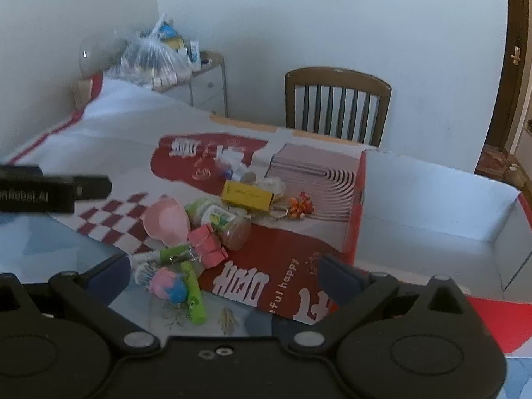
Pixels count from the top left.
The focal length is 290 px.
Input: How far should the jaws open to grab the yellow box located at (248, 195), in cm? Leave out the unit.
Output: 3.4
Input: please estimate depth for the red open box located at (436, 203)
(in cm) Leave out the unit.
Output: 34.1
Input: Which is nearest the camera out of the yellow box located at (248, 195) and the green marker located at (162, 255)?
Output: green marker
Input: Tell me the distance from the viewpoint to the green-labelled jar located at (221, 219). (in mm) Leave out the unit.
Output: 367
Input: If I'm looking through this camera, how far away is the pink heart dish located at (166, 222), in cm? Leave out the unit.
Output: 38.9
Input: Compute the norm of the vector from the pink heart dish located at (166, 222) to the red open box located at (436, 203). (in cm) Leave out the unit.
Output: 39.6
